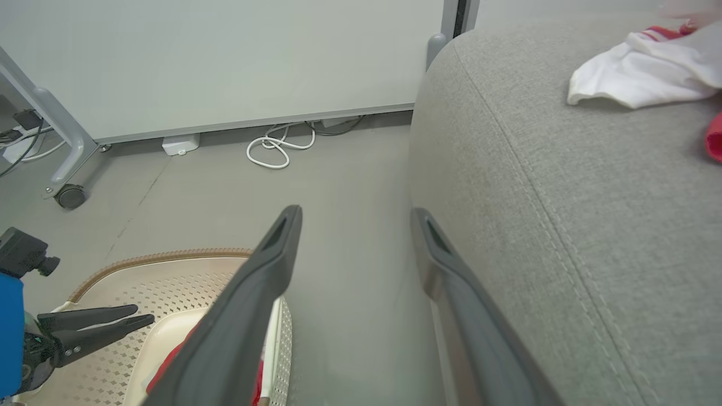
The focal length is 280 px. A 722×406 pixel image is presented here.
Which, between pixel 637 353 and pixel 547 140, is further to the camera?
pixel 547 140

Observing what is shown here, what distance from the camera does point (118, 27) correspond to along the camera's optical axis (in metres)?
0.535

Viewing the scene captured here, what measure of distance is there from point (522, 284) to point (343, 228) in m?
0.435

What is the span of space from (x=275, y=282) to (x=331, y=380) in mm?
399

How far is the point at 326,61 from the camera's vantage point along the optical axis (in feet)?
2.036

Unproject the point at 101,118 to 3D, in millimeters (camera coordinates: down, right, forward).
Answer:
(-216, -672, 690)

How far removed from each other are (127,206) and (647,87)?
0.912 metres

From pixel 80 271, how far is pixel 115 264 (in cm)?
31.5

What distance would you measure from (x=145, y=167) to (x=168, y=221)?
25.8 cm

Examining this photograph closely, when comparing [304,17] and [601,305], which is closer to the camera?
[601,305]

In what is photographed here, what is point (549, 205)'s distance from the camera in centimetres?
15.8

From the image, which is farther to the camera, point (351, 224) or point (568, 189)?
point (351, 224)

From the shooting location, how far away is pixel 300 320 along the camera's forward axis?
45.7 cm

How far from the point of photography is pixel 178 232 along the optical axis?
1.967 ft

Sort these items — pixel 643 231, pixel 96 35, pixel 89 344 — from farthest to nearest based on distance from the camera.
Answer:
pixel 96 35
pixel 89 344
pixel 643 231

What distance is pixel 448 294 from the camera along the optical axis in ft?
0.232

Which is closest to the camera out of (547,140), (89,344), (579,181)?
(579,181)

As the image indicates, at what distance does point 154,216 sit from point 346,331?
52.7 centimetres

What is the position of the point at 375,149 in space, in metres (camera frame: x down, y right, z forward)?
(-0.135, 0.045, 0.723)

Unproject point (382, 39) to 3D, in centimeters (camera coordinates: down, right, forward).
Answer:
(-35.1, 5.2, 58.9)

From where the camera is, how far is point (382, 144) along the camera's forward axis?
73.6 centimetres

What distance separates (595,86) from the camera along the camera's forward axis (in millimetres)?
176

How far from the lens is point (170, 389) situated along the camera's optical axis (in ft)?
0.161
